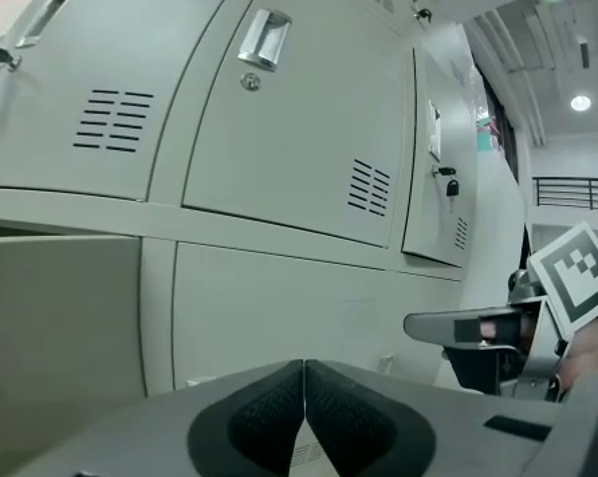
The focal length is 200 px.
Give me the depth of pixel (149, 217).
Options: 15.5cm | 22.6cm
15.5cm
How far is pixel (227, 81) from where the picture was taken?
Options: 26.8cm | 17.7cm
17.7cm
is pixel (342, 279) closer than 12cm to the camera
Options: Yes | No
No
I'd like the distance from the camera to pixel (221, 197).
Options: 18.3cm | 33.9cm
18.3cm
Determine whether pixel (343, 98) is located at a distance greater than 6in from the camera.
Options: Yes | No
Yes
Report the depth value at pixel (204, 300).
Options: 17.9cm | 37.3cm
17.9cm
